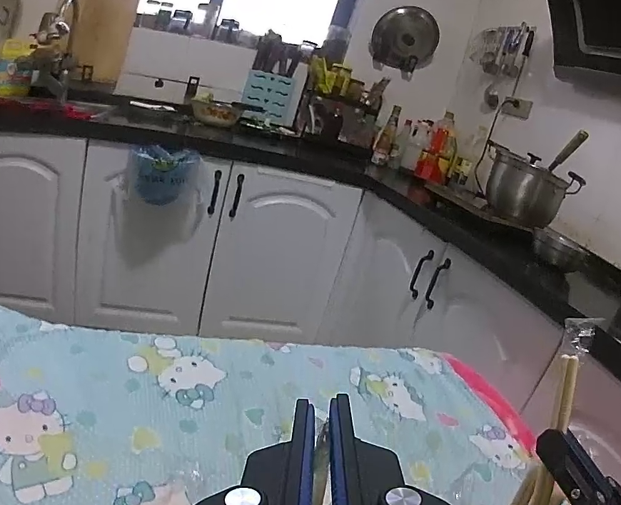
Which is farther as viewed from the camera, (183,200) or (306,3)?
(306,3)

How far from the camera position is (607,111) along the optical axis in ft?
3.698

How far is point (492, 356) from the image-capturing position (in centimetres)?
77.9

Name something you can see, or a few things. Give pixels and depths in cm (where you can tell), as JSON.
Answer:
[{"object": "steel pot", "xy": [527, 188], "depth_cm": 104.7}, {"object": "glossy black counter", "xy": [588, 271]}]

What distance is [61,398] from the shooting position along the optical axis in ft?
1.240

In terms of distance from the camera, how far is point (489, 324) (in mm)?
807

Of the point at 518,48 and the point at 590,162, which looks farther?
the point at 518,48

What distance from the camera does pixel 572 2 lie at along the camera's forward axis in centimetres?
104.0

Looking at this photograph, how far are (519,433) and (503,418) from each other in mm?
34

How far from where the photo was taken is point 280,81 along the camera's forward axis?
65.48 inches

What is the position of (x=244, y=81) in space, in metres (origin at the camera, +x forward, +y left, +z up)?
(1.626, 0.256, 0.674)

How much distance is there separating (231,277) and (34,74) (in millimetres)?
1071

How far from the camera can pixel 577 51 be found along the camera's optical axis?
1117mm

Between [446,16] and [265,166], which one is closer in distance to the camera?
[265,166]

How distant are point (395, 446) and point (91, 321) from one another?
1.120 m

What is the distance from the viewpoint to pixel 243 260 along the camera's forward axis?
1320mm

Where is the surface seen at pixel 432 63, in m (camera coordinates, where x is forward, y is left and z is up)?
(1.791, -0.535, 0.855)

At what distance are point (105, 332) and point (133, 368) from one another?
81 millimetres
